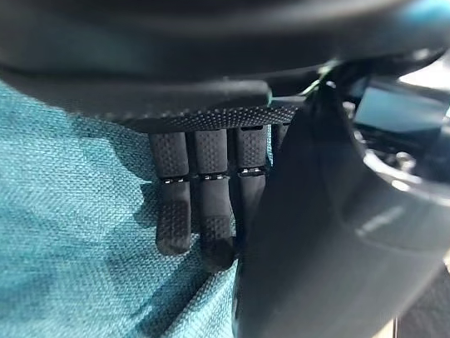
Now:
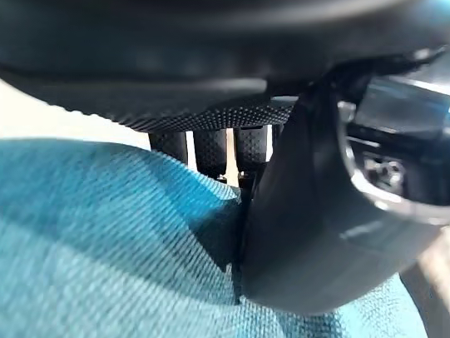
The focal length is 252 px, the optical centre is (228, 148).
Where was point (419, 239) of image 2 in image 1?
on the gripper
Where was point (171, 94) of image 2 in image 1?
on the gripper
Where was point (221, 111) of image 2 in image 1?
on the gripper
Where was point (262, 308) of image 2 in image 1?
out of view
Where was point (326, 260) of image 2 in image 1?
on the gripper
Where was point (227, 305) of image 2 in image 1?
out of view
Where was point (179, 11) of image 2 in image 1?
on the gripper
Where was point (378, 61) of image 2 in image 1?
on the gripper
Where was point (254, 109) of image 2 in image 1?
on the gripper
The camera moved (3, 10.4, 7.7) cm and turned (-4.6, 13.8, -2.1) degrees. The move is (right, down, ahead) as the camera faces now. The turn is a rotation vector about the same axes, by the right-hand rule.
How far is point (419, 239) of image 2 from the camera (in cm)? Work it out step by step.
Match in image 1: it moves with the camera, so can't triangulate
Depth ≈ 5.0 cm
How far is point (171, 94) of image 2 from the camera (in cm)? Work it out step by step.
Match in image 1: it moves with the camera, so can't triangulate
Depth ≈ 6.3 cm
